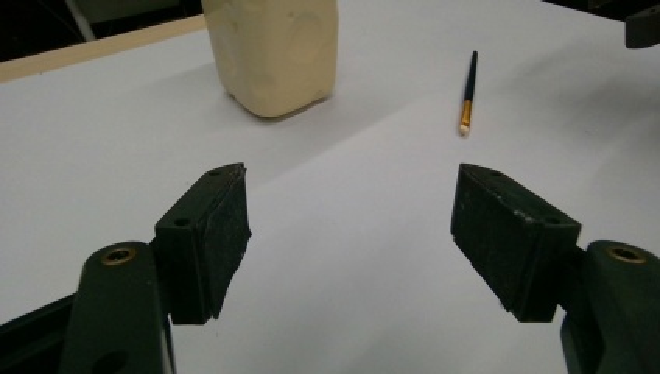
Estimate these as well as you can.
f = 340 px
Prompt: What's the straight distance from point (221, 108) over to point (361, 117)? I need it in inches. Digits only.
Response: 4.6

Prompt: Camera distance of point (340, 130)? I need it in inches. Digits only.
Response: 10.5

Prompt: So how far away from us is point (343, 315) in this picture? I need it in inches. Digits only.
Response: 6.5

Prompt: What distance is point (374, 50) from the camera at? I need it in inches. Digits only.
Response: 14.4

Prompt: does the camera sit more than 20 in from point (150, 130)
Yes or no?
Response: No

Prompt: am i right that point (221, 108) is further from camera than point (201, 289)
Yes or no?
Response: Yes

